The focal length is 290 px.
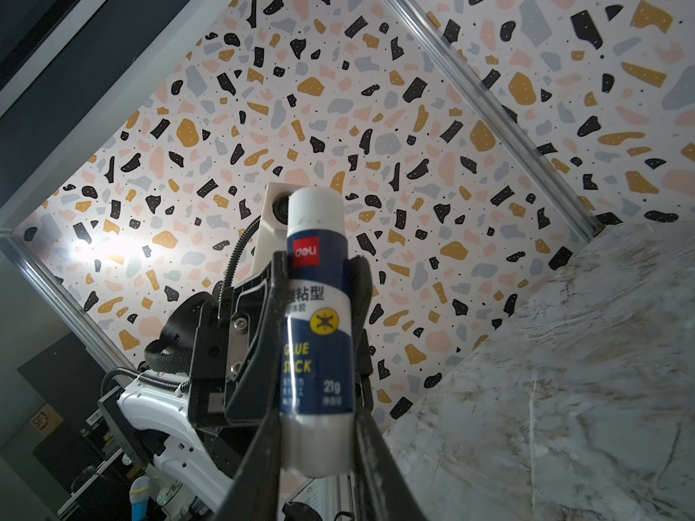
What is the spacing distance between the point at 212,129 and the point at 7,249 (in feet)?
1.846

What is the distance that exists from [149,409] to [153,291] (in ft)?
1.476

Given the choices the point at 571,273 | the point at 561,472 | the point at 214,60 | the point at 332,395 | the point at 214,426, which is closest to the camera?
the point at 332,395

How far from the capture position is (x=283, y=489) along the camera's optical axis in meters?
0.753

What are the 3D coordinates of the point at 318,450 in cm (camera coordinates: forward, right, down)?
(8.5, -0.9, 5.2)

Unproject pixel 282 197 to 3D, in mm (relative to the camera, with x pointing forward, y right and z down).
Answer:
(193, -45, -40)

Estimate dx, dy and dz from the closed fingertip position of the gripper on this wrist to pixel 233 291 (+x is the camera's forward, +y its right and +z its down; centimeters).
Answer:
(6.6, -5.4, -3.3)

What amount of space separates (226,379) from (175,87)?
31.80 inches

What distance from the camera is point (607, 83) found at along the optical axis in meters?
0.504

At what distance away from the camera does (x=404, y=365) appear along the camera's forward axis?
2.404ft

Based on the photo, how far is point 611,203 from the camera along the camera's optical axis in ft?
2.145

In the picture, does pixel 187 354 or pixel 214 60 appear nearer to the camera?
pixel 187 354

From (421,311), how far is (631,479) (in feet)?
1.396

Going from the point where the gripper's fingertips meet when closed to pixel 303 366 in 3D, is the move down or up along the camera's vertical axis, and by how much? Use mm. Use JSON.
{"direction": "up", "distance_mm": 19}

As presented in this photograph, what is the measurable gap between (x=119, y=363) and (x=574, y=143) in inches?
43.40

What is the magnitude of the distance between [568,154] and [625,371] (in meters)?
0.420

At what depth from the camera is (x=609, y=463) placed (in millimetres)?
353

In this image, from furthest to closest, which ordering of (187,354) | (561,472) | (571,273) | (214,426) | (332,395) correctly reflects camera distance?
(571,273)
(561,472)
(187,354)
(214,426)
(332,395)

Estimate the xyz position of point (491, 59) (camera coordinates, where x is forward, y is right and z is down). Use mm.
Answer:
(625, 288, -383)

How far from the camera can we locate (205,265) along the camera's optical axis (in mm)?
701

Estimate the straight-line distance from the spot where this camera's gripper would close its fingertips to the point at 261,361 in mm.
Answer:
32

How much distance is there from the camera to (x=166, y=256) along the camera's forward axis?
692 mm

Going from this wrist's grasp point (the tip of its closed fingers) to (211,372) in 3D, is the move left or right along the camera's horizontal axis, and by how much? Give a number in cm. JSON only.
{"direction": "left", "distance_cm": 6.1}

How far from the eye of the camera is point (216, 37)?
68.7 cm

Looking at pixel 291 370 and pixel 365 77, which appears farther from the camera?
pixel 365 77

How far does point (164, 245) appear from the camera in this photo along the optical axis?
69.2 centimetres

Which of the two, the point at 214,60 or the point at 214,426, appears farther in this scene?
the point at 214,60
